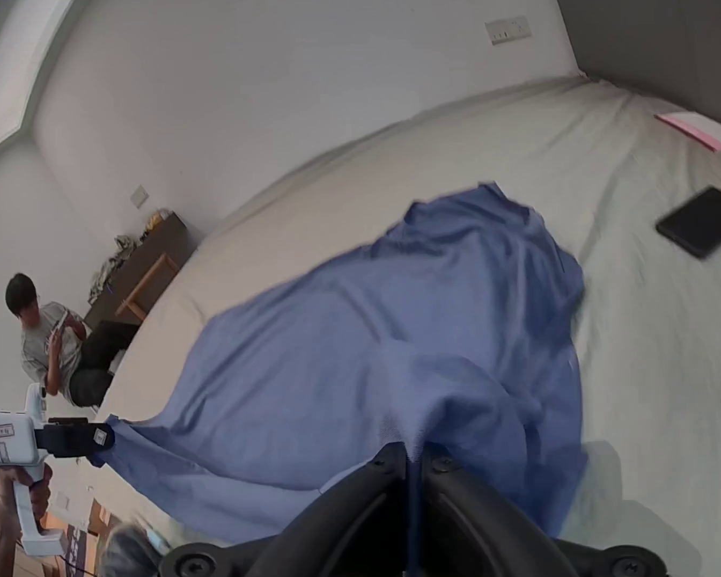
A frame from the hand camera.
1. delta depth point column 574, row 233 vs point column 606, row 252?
~1.6 inches
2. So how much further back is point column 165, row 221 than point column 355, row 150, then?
~20.4 inches
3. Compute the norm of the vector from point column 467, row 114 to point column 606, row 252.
~32.1 inches
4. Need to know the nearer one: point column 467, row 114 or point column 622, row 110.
Point column 622, row 110
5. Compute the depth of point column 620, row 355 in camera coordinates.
~7.1 inches
